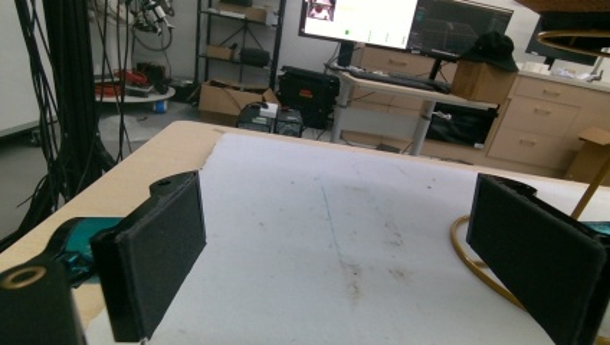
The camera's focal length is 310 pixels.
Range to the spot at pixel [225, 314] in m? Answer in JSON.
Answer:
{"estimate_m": 0.18}
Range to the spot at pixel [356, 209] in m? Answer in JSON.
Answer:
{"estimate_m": 0.32}
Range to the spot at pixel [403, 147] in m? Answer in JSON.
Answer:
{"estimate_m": 2.75}
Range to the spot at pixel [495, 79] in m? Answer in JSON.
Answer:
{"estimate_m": 1.57}
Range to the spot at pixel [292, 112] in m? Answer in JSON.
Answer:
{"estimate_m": 2.03}
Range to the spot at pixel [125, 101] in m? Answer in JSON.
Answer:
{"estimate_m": 2.47}
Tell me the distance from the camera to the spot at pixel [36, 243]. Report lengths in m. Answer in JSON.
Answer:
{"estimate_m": 0.22}
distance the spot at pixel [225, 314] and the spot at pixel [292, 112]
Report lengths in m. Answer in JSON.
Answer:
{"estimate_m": 1.90}
